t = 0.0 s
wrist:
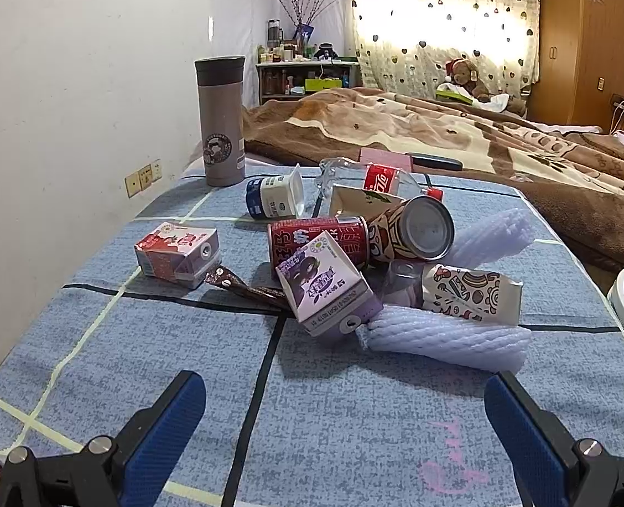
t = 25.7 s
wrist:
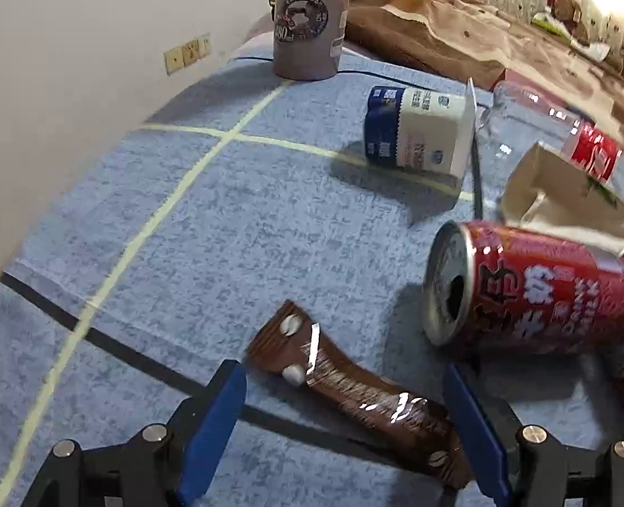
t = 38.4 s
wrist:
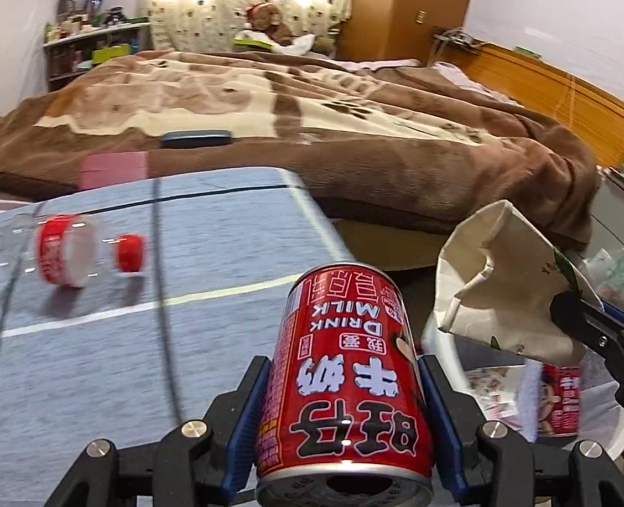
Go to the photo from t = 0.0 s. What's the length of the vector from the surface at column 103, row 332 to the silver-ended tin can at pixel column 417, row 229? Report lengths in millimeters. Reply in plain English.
Straight-line distance, the surface at column 103, row 332 to the silver-ended tin can at pixel column 417, row 229: 270 mm.
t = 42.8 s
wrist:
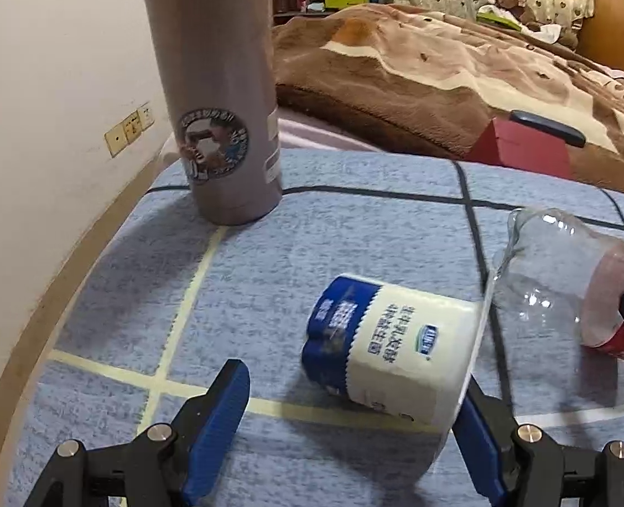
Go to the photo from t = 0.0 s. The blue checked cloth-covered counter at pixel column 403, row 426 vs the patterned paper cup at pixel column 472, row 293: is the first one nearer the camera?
yep
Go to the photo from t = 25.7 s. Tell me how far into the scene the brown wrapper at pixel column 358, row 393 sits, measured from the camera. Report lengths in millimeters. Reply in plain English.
Seen from the camera, the brown wrapper at pixel column 358, row 393 lies at a depth of 107 mm.
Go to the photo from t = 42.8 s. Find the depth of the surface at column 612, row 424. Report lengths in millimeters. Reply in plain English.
The surface at column 612, row 424 sits 104 mm from the camera.
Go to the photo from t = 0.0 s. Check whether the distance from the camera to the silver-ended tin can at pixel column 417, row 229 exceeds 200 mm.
yep
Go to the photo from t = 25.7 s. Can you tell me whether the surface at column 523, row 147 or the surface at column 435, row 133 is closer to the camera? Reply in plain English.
From the camera's viewpoint, the closer of the surface at column 523, row 147 and the surface at column 435, row 133 is the surface at column 435, row 133.
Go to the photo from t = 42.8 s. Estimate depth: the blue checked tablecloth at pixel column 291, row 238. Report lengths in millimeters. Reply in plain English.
Seen from the camera, the blue checked tablecloth at pixel column 291, row 238 lies at a depth of 207 mm.
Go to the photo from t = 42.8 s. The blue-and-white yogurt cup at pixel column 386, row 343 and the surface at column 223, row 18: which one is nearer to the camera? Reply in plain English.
Looking at the blue-and-white yogurt cup at pixel column 386, row 343 and the surface at column 223, row 18, the camera sits closer to the blue-and-white yogurt cup at pixel column 386, row 343.
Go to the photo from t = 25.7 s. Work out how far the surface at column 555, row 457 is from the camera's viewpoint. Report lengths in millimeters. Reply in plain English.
Along the camera's viewing axis, the surface at column 555, row 457 is 53 mm out.
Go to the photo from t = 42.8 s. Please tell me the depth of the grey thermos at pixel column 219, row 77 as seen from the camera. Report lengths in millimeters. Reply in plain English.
Judging by eye, the grey thermos at pixel column 219, row 77 is 151 mm from the camera.
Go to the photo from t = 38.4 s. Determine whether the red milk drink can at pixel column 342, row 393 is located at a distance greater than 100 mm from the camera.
nope
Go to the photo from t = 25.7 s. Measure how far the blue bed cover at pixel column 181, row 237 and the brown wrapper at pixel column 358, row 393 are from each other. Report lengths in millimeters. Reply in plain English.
Measured point to point, the blue bed cover at pixel column 181, row 237 and the brown wrapper at pixel column 358, row 393 are 110 mm apart.
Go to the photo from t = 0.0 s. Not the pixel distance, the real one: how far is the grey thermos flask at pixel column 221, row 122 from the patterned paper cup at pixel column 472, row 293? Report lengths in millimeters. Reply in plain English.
The direct distance between the grey thermos flask at pixel column 221, row 122 and the patterned paper cup at pixel column 472, row 293 works out to 406 mm.
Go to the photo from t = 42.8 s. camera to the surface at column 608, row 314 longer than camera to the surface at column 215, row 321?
nope
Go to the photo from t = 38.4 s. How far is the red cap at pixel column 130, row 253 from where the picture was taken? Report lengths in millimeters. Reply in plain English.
The red cap at pixel column 130, row 253 is at a depth of 233 mm.
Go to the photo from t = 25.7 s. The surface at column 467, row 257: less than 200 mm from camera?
yep
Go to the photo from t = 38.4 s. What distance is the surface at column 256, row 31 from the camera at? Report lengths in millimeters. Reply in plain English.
The distance from the camera to the surface at column 256, row 31 comes out to 2032 mm.
